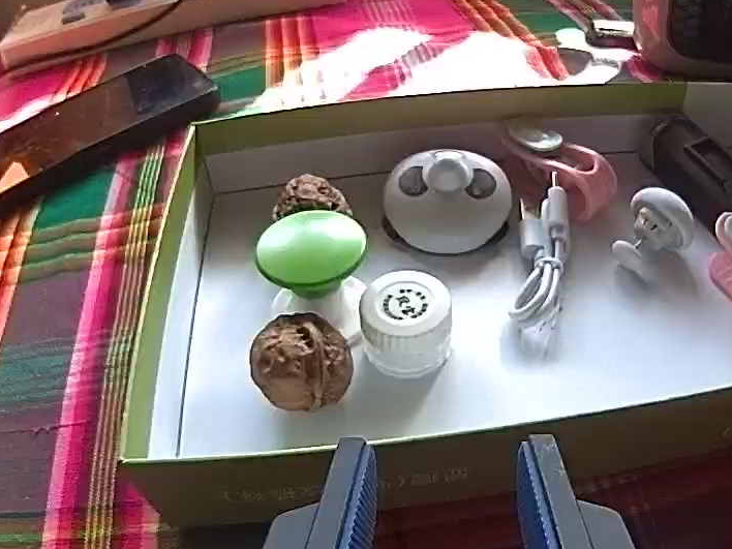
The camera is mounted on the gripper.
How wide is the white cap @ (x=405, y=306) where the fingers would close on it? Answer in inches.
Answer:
My estimate is 1.0 inches.
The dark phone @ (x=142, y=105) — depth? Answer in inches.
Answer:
About 11.3 inches from the camera.
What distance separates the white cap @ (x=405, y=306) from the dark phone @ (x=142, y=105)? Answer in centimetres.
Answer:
It's about 20.1 centimetres.
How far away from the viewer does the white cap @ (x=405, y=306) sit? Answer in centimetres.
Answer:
It's 18.4 centimetres away.
